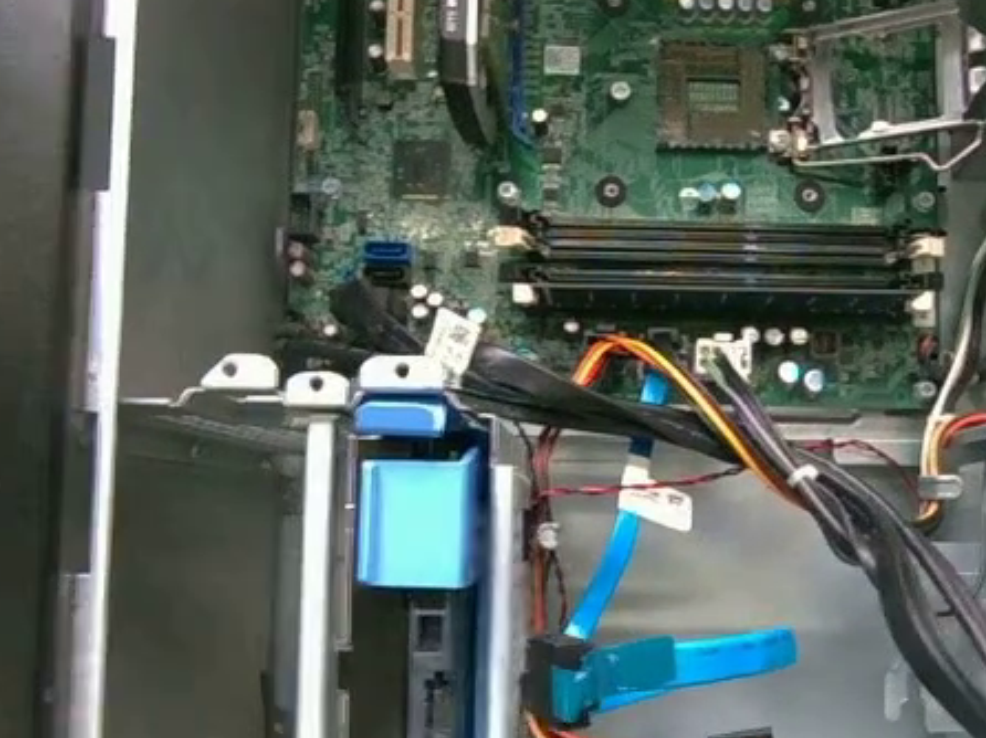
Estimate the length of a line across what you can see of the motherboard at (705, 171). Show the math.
Physical span: about 23.9 cm
Edge pixels: (295, 171), (931, 171)
Apparent span = 931 - 295 = 636 px
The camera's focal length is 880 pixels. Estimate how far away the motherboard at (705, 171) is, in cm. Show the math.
Distance from the camera = focal length * physical span / apparent span = 880 * 23.9 / 636 = 33.1 cm
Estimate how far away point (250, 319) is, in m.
0.28
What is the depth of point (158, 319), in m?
0.21
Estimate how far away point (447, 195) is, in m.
0.33
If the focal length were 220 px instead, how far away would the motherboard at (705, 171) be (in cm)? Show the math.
Distance from the camera = focal length * physical span / apparent span = 220 * 23.9 / 636 = 8.3 cm
